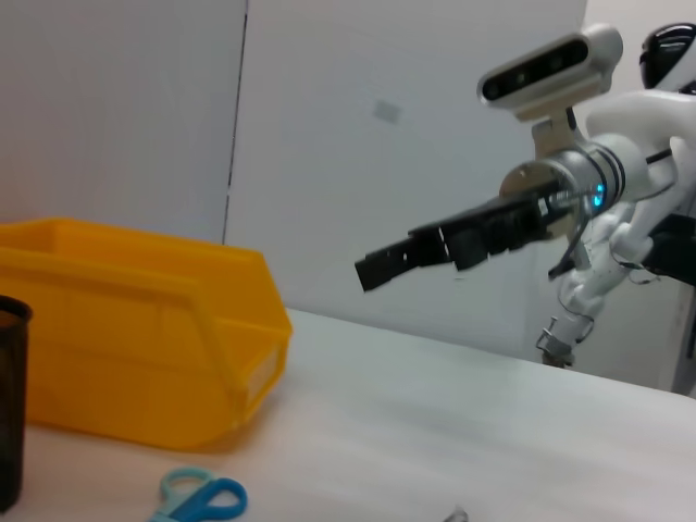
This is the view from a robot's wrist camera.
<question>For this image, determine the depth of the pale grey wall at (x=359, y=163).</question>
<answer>82.3 cm</answer>
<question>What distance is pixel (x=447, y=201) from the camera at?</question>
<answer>80.1 cm</answer>
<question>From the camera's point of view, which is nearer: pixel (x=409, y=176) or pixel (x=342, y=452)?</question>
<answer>pixel (x=342, y=452)</answer>
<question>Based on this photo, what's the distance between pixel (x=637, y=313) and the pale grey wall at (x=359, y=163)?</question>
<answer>178.1 cm</answer>
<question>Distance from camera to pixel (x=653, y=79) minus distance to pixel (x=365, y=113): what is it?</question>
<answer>110.8 cm</answer>
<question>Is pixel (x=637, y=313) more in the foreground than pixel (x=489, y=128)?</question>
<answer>no</answer>
